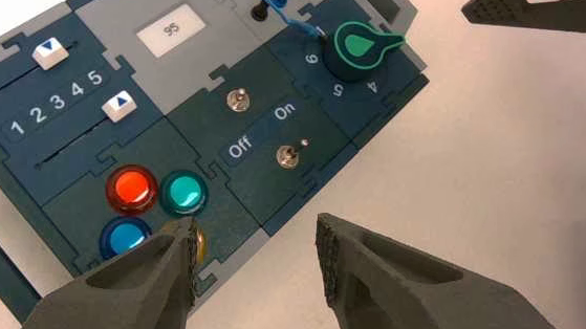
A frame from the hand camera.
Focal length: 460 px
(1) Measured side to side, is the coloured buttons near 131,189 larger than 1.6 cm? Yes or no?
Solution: yes
